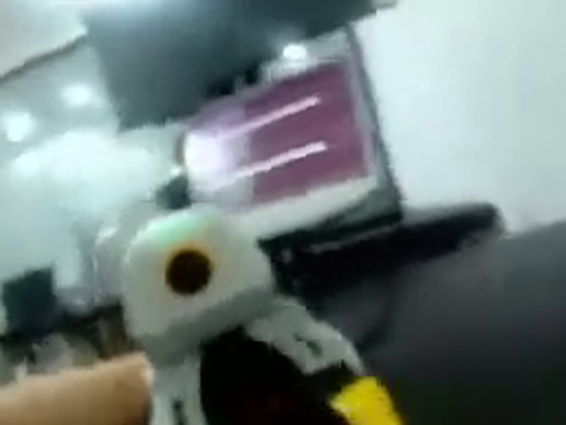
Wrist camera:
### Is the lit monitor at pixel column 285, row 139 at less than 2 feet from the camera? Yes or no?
no

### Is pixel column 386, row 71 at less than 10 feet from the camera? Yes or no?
yes

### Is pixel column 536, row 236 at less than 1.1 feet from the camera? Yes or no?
no

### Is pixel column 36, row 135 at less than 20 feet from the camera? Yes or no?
yes

